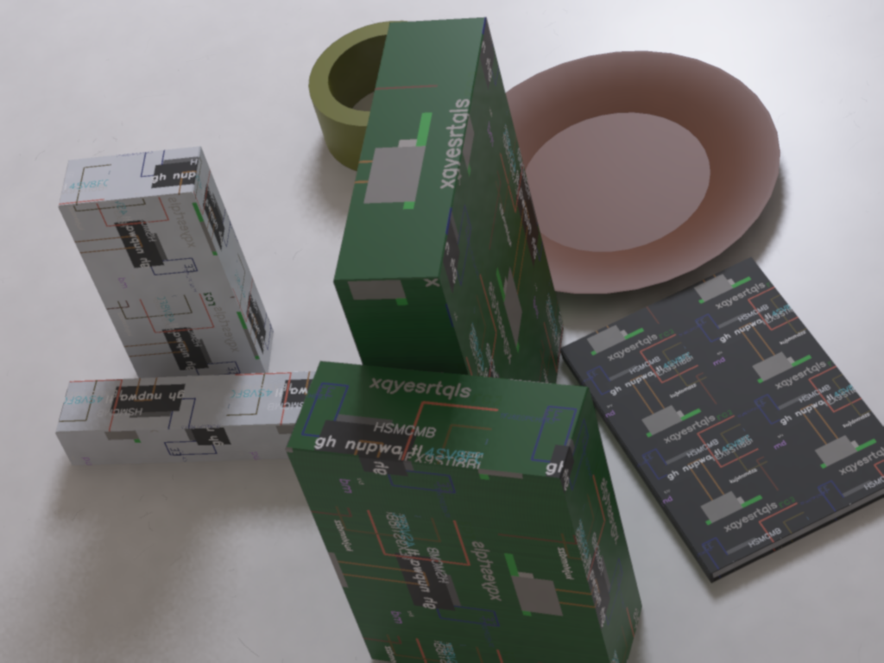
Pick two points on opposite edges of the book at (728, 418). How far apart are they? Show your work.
Physical size ≈ 14.0 cm
Endpoints: (640, 476), (827, 353)
Size in the image = √((827 − 640)² + (476 − 353)²) = 224 px
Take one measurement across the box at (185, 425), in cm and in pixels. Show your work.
Physical size ≈ 5.3 cm
Endpoints: (184, 377), (187, 461)
Size in the image = √((187 − 184)² + (461 − 377)²) = 84 px
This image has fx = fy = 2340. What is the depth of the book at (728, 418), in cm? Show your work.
Depth = focal length × physical size ÷ size in the image = 2340 × 14.0 ÷ 224 = 146.2 cm
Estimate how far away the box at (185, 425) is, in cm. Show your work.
Depth = focal length × physical size ÷ size in the image = 2340 × 5.3 ÷ 84 = 147.6 cm
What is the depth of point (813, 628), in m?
1.309
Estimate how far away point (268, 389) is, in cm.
145.8
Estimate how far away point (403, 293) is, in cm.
118.3
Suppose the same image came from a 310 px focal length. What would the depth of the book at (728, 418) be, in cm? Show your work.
Depth = focal length × physical size ÷ size in the image = 310 × 14.0 ÷ 224 = 19.4 cm
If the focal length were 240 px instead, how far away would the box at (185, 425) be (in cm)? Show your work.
Depth = focal length × physical size ÷ size in the image = 240 × 5.3 ÷ 84 = 15.1 cm
